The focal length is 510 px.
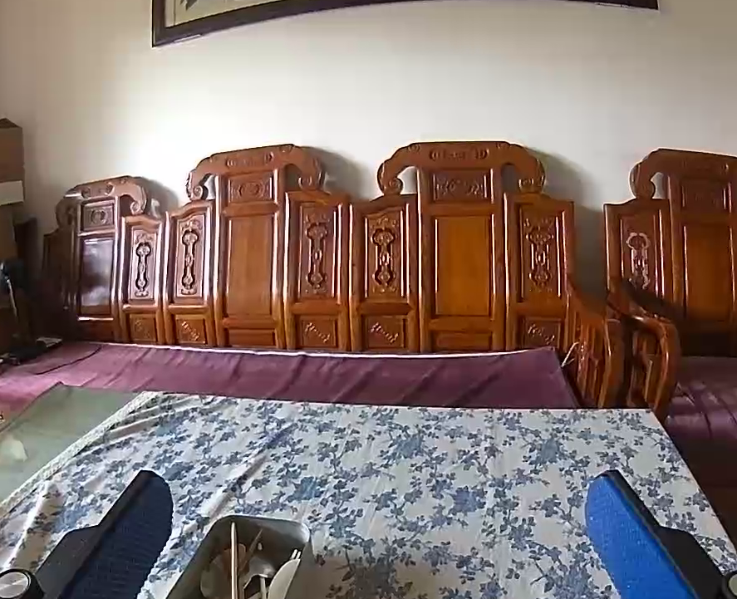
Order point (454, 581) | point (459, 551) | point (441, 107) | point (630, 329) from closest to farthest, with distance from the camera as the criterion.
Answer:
point (454, 581)
point (459, 551)
point (630, 329)
point (441, 107)

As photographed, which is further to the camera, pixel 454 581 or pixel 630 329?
pixel 630 329

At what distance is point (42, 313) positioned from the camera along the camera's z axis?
1.906 meters

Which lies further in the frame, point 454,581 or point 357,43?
point 357,43

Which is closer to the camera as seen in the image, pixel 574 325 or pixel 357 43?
pixel 574 325

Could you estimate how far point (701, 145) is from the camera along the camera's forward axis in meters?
1.355

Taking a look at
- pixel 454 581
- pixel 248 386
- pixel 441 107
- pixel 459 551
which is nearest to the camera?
pixel 454 581

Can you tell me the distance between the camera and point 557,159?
4.889 ft

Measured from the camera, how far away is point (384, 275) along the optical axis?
5.217 ft

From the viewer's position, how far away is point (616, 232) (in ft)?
4.703

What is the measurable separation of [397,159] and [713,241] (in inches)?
41.08

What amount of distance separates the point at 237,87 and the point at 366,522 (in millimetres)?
1545

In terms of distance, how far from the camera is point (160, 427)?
2.930 ft

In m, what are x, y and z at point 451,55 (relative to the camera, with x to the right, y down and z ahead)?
(0.260, -0.784, 1.491)

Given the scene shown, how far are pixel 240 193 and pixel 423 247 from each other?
2.140 ft

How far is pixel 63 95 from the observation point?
5.964ft

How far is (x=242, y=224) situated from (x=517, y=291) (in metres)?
0.926

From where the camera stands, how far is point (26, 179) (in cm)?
194.5

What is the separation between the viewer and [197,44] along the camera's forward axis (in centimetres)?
165.6

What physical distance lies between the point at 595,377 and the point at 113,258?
1.729m

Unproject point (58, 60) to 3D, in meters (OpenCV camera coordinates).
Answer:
(-1.368, -1.085, 1.787)

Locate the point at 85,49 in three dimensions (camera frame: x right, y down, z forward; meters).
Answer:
(-1.201, -1.085, 1.750)

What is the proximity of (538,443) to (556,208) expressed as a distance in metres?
0.905
